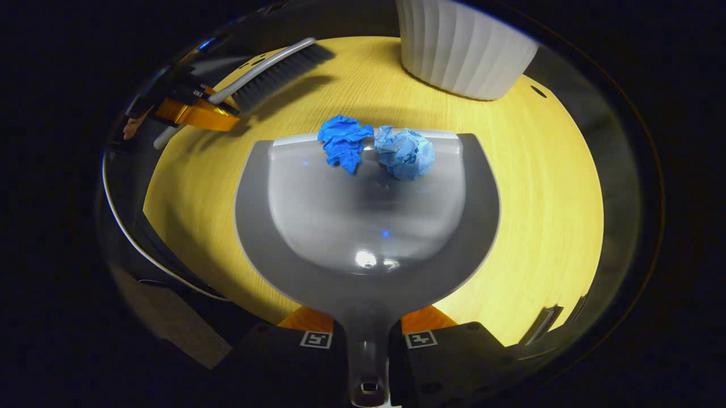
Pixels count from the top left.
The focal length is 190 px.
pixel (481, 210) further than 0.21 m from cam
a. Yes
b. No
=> b. No
